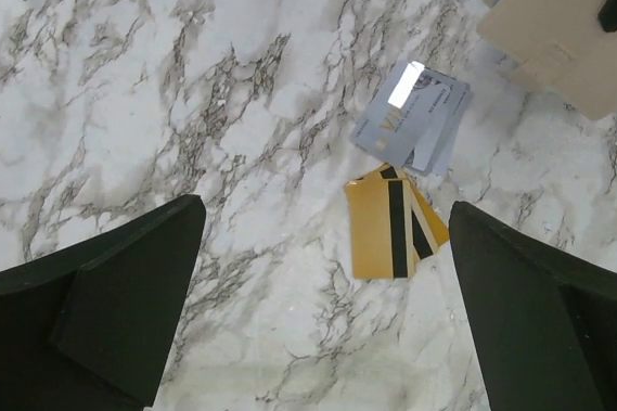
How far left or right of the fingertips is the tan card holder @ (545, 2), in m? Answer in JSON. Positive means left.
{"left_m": -0.127}
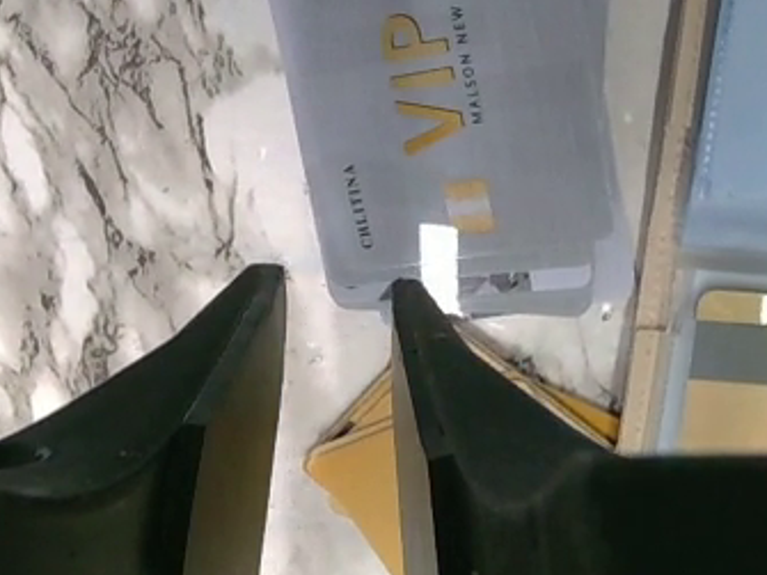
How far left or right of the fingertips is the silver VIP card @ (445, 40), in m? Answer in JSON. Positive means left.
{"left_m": -0.021}
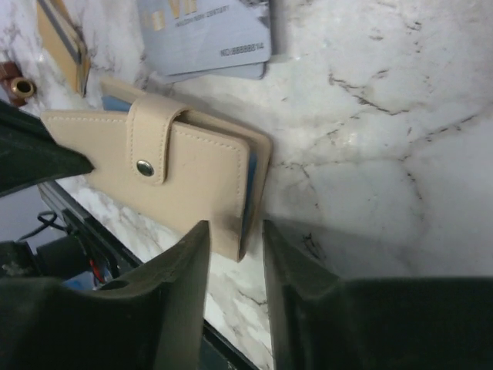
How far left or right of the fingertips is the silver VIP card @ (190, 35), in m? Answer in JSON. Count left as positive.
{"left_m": 0.021}
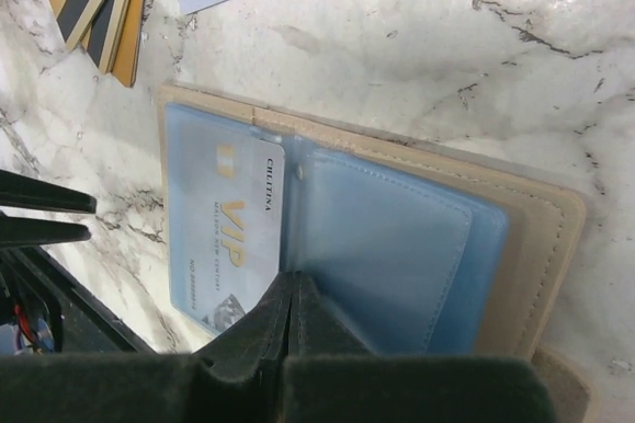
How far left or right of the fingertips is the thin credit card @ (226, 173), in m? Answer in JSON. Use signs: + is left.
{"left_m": 0.025}
